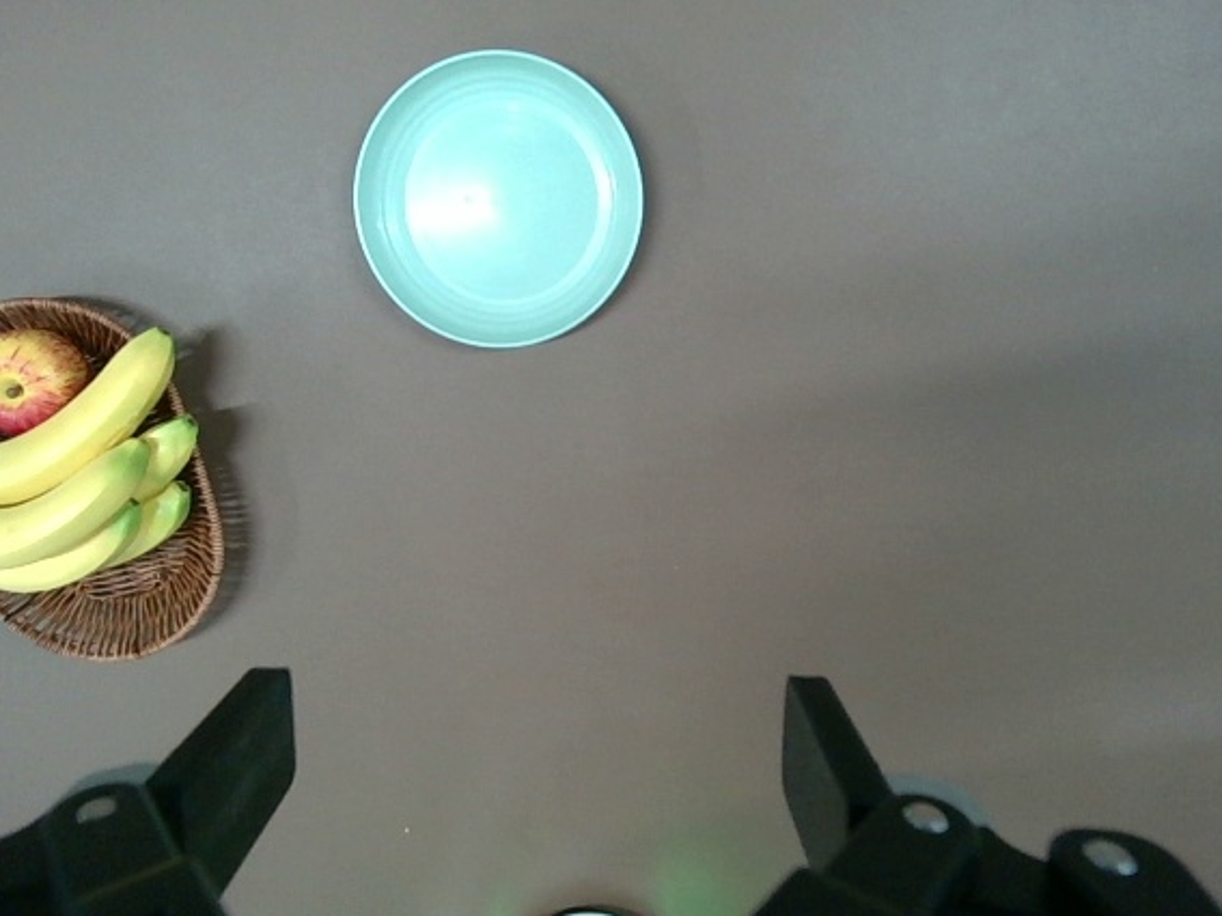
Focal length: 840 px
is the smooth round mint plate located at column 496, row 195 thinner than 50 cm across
Yep.
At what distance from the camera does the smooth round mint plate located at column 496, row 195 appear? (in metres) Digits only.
0.587
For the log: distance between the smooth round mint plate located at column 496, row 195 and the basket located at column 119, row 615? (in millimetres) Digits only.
437
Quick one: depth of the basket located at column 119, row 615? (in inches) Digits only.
25.4
